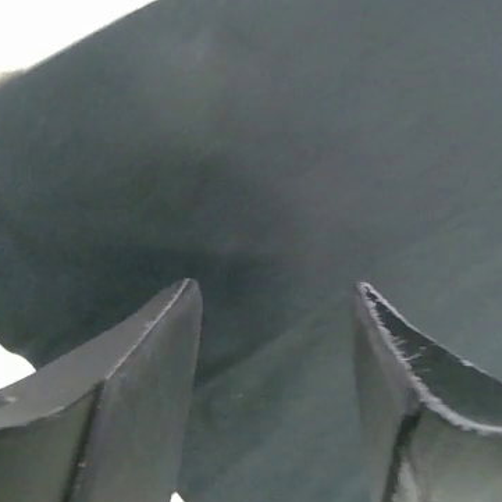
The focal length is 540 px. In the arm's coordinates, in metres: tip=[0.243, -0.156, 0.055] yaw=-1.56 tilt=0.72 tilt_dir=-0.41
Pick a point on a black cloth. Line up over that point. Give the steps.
Black cloth: at (455, 95)
Spot straight below the gripper: (234, 251)
Offset right in the image ~ 0.087 m
Offset up in the image ~ 0.054 m
Image right, in the arm's axes = (cos(yaw), sin(yaw)) = (cos(-1.56), sin(-1.56)) = (0.011, -1.000)
Image up, in the arm's axes = (-sin(yaw), cos(yaw)) = (1.000, 0.011)
Move = offset right * image right + offset up * image up = 0.087 * (0.011, -1.000) + 0.054 * (1.000, 0.011) = (0.055, -0.086) m
New position = tip + move = (0.243, -0.156) + (0.055, -0.086) = (0.298, -0.242) m
Distance to move = sqrt(0.055**2 + (-0.086)**2) = 0.102 m
Lined up before the move (within 0.02 m)? 0.102 >= 0.02, so no
